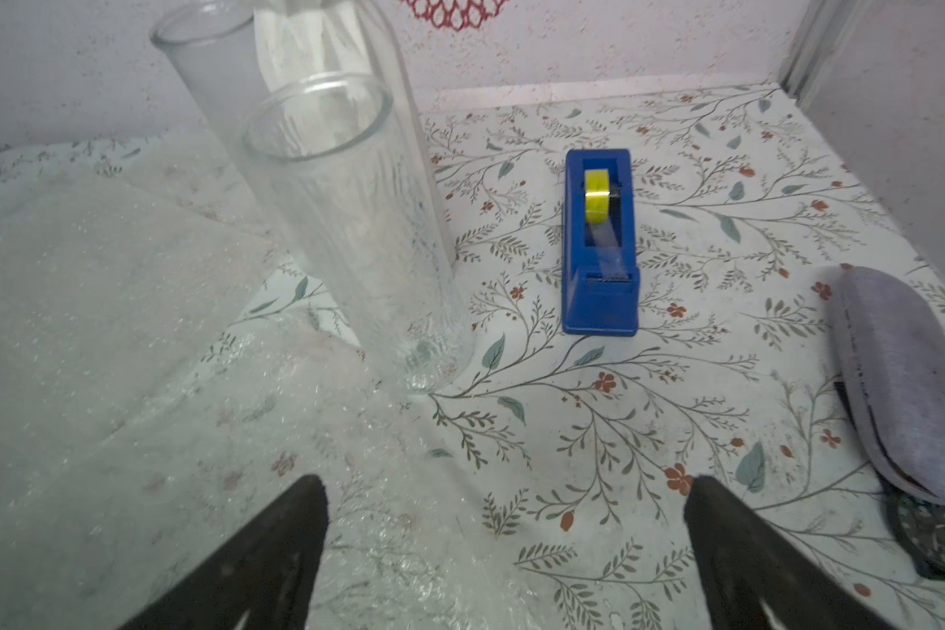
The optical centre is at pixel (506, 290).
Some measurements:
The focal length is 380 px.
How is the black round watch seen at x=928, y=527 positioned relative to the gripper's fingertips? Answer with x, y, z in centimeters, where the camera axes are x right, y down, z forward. (24.6, 8.2, 12.6)
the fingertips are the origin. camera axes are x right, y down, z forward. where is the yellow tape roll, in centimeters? (7.2, -13.2, 21.2)
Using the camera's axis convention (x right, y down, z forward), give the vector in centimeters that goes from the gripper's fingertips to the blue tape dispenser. (6.5, -5.5, 17.4)
